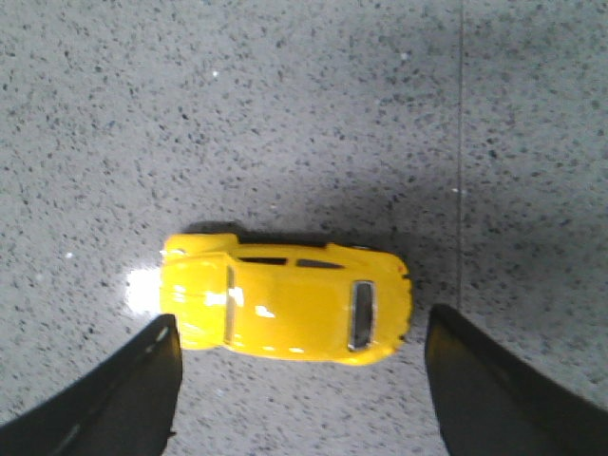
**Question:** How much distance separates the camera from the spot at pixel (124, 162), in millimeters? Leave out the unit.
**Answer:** 212

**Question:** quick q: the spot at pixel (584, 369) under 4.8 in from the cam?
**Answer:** No

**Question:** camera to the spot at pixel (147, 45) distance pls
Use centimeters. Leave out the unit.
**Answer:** 20.9

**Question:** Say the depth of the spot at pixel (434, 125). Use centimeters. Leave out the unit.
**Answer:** 19.8

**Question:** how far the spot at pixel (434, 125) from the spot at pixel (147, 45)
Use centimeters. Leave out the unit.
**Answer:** 13.0

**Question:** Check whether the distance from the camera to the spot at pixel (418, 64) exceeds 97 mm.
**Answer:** Yes

